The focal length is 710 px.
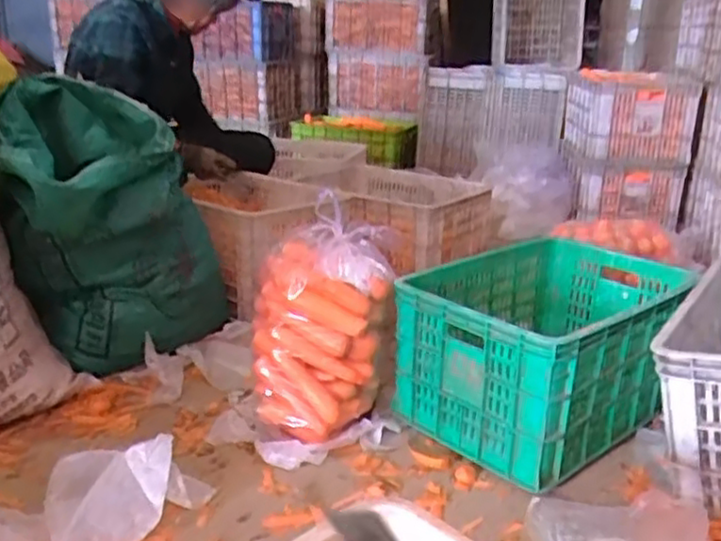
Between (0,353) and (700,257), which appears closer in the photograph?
(0,353)

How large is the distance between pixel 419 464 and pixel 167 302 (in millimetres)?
626

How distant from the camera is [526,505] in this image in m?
1.051

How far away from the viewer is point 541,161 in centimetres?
284.9

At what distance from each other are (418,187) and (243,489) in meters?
1.431

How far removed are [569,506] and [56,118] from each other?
119.7 centimetres

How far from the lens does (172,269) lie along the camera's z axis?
4.834 feet

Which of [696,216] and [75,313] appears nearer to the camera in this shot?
[75,313]

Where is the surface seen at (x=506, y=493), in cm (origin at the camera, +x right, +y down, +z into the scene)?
(22.4, 34.2, 107.2)

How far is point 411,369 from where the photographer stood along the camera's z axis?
122.2cm

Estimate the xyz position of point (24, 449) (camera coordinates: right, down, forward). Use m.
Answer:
(-0.565, 0.300, 1.212)

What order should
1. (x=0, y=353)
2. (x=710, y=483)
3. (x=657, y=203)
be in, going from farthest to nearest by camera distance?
(x=657, y=203) > (x=0, y=353) > (x=710, y=483)

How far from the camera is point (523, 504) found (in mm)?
1053

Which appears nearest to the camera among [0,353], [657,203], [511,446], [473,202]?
[511,446]

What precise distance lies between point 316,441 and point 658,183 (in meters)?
1.706

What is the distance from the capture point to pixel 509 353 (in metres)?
1.042

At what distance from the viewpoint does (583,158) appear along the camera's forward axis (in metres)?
2.445

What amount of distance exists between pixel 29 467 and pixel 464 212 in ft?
3.878

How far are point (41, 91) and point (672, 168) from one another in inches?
74.93

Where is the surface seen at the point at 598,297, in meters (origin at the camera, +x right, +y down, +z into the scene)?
(0.500, 0.057, 1.465)

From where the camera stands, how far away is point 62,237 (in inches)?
49.04

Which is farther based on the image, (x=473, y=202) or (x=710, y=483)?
(x=473, y=202)

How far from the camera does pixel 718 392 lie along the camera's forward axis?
930mm
